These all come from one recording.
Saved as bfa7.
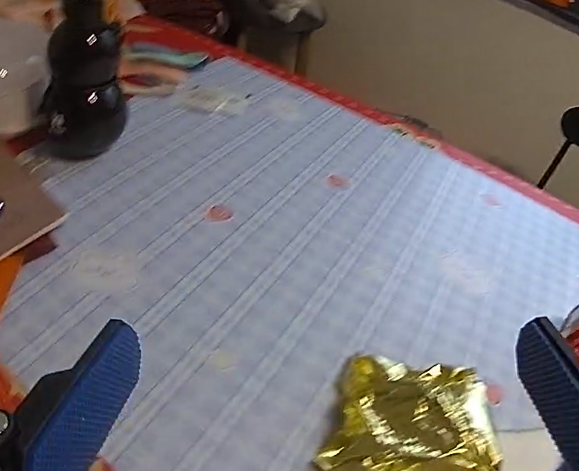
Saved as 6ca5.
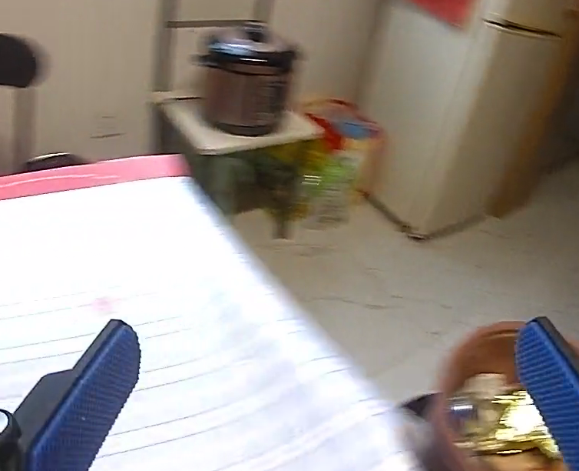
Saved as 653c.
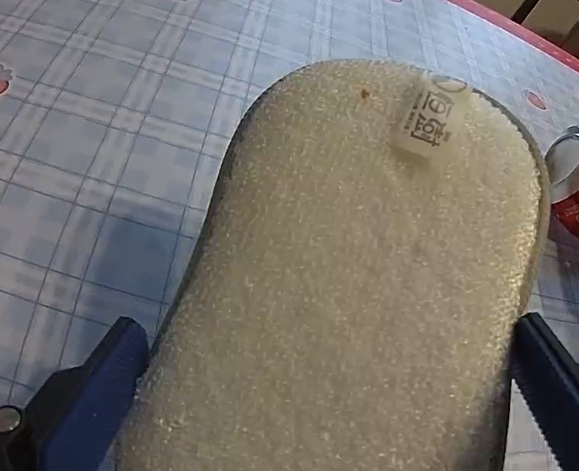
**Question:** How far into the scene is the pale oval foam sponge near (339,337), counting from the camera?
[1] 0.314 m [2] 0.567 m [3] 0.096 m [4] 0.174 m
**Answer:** [3]

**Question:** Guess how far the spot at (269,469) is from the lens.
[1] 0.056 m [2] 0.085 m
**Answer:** [2]

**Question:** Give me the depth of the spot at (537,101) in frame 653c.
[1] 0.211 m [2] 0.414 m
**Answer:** [2]

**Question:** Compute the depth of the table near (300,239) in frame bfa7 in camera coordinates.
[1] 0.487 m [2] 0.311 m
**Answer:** [1]

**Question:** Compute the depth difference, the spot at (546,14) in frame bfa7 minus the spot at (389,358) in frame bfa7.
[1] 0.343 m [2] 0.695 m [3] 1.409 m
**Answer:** [2]

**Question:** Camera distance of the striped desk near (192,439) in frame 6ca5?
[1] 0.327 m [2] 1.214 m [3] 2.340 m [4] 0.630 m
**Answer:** [1]

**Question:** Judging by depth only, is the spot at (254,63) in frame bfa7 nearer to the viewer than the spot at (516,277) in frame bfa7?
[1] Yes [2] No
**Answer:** [2]

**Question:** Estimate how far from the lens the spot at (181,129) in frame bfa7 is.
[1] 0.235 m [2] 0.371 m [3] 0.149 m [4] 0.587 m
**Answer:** [4]

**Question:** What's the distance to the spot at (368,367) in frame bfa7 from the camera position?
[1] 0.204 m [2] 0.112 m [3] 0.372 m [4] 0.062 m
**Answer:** [3]

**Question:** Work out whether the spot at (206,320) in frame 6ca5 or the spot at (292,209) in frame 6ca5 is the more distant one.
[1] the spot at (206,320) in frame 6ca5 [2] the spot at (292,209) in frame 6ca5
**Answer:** [2]

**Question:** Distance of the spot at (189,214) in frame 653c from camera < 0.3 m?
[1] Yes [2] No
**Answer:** [1]

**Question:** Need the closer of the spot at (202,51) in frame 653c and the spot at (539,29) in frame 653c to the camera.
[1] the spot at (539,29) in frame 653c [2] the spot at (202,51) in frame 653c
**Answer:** [2]

